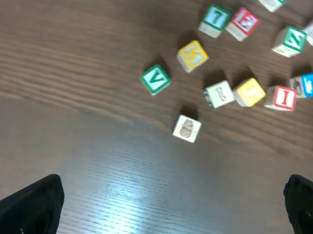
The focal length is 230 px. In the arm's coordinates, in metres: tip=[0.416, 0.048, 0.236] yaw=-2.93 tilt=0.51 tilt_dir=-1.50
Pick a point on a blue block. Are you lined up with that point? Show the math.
Blue block: at (312, 86)
Going straight down, the gripper lands at: (157, 136)
Error right in the picture ≈ 0.215 m
Error up in the picture ≈ 0.077 m
Picture right, in the arm's axes = (cos(yaw), sin(yaw)) = (cos(-2.93), sin(-2.93)) = (-0.978, -0.210)
Picture up, in the arm's axes = (-sin(yaw), cos(yaw)) = (0.210, -0.978)
Move = error right · picture right + error up · picture up = 0.215 · (-0.978, -0.210) + 0.077 · (0.210, -0.978) = (-0.194, -0.120) m
Target = tip + move = (0.416, 0.048) + (-0.194, -0.120) = (0.222, -0.072) m
Length of the move = √((-0.194)² + (-0.120)²) = 0.228 m
Lined up (within 0.02 m)? 0.228 ≥ 0.02, so no
